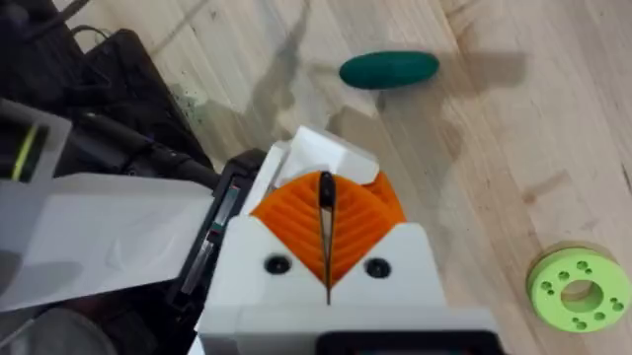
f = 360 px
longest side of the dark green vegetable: 92 millimetres.
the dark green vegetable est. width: 35 millimetres.
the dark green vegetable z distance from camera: 339 millimetres.
